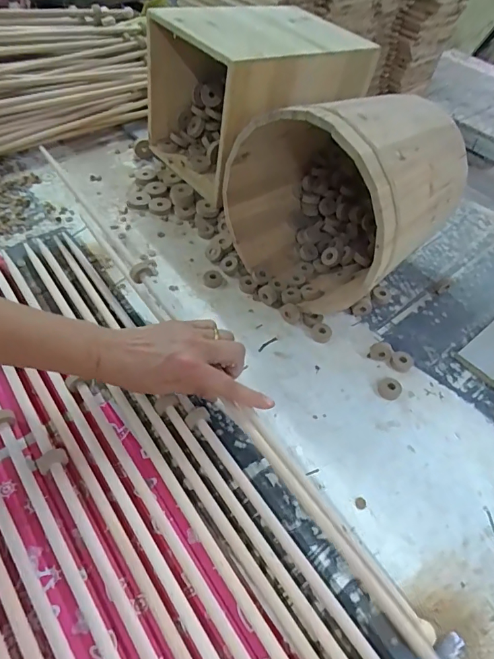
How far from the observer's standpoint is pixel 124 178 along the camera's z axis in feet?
2.30

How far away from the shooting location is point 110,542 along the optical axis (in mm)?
362

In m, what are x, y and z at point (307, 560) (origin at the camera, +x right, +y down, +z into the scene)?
(0.052, 0.200, 0.369)

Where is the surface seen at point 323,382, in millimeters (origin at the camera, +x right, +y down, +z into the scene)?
(88, 61, 490)

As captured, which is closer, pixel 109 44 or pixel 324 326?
pixel 324 326

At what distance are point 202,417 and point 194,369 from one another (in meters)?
0.07

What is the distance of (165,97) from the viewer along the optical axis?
628mm

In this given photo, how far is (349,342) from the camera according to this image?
0.53 meters

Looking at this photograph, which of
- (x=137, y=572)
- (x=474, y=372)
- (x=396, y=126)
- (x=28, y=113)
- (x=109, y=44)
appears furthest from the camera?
(x=109, y=44)

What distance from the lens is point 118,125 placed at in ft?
2.52

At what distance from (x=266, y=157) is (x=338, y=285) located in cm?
18.8

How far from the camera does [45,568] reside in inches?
13.62

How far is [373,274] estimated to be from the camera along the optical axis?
44.2 cm

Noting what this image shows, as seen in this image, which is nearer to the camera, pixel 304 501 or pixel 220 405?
pixel 304 501

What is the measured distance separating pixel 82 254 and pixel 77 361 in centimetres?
25.1

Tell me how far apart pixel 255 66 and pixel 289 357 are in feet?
1.13

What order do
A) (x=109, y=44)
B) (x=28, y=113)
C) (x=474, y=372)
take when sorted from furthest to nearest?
(x=109, y=44) > (x=28, y=113) > (x=474, y=372)

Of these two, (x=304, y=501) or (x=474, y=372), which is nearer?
(x=304, y=501)

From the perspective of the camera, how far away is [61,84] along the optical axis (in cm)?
72.6

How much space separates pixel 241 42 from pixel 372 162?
309mm

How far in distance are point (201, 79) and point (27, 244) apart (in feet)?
1.14

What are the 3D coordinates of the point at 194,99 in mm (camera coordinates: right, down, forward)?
(-82, -357, 658)

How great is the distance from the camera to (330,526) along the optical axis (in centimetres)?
38.1
